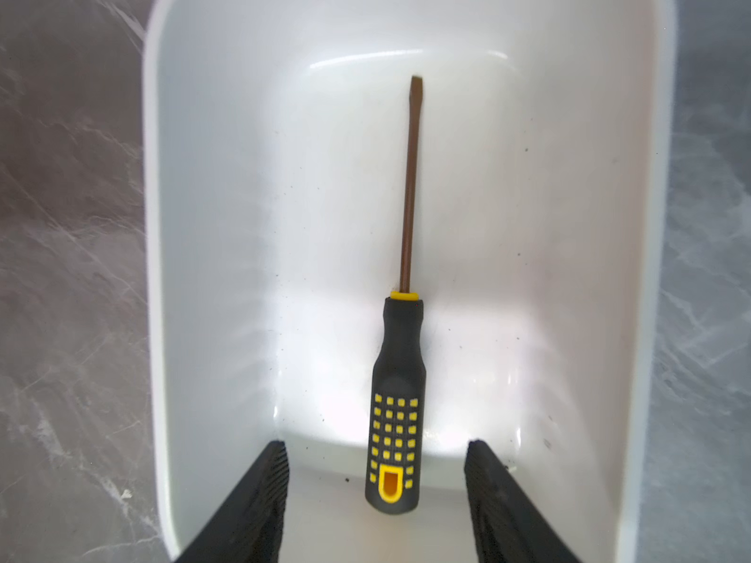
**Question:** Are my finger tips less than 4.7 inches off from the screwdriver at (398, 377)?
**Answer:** yes

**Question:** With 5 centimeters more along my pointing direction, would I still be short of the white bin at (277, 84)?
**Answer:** yes

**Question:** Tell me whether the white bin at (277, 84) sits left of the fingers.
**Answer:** yes

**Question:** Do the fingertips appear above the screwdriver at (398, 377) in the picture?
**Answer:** no

